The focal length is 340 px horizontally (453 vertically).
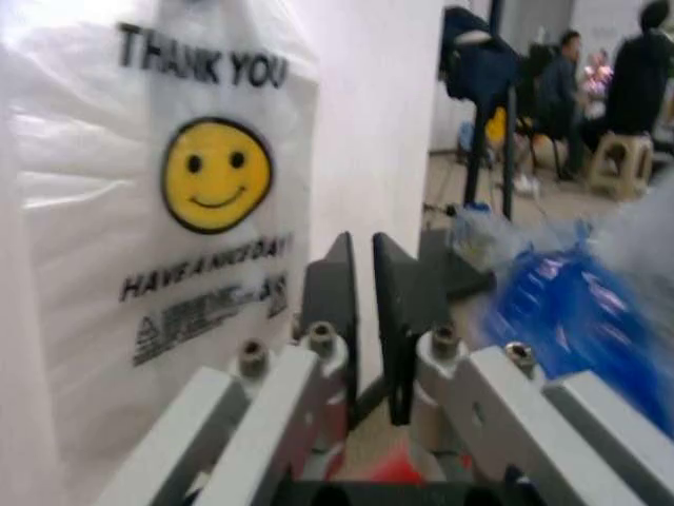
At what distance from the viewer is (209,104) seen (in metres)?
0.331

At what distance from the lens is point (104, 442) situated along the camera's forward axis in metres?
0.308

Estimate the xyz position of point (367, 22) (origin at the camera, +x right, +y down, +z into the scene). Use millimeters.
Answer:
(48, -258, 502)

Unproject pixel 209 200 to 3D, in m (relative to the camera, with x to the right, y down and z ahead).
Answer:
(-0.125, -0.041, 0.339)

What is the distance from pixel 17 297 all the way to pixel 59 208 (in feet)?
0.206

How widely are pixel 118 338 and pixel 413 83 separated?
1.828 feet

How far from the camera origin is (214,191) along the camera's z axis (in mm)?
343

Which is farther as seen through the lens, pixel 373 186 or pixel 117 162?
pixel 373 186

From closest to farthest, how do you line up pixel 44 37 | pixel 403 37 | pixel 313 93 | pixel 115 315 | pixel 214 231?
1. pixel 44 37
2. pixel 115 315
3. pixel 214 231
4. pixel 313 93
5. pixel 403 37

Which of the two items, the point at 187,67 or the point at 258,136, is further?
the point at 258,136

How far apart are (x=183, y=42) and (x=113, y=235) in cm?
14.0

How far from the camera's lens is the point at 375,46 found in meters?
0.527

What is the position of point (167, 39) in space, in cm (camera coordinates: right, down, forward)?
(-14.1, -13.7, 28.7)

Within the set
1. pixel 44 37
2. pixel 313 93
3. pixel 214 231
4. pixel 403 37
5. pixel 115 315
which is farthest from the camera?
pixel 403 37

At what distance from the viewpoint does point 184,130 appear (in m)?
0.309

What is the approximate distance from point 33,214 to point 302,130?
0.274 meters

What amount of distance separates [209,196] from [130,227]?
0.077 m

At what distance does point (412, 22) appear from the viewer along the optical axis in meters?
0.593

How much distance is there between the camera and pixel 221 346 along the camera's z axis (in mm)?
388

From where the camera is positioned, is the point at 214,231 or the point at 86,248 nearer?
the point at 86,248

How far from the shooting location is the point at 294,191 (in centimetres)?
43.2

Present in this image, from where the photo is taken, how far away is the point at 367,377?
0.706m

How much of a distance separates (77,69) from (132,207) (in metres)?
0.082
